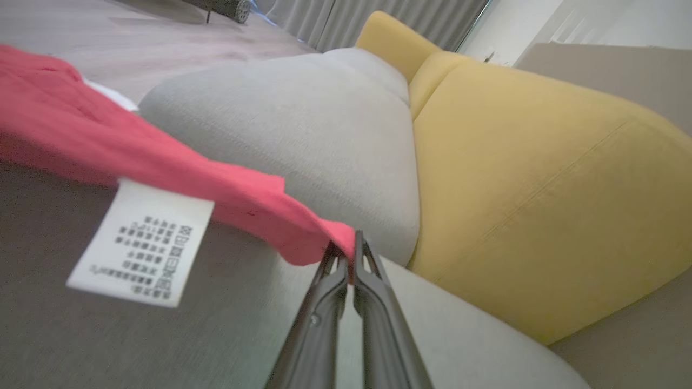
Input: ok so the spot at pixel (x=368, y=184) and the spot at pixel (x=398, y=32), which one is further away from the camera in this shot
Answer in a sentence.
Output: The spot at pixel (x=398, y=32), it's more distant.
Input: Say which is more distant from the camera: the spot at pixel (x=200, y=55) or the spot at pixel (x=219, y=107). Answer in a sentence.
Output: It would be the spot at pixel (x=200, y=55).
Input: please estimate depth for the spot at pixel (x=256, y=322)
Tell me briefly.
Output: About 18.2 centimeters.
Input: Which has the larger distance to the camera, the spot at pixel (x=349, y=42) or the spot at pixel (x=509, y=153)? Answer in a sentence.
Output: The spot at pixel (x=349, y=42) is farther.
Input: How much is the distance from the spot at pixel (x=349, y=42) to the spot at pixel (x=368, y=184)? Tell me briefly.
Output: Approximately 304.6 centimeters.
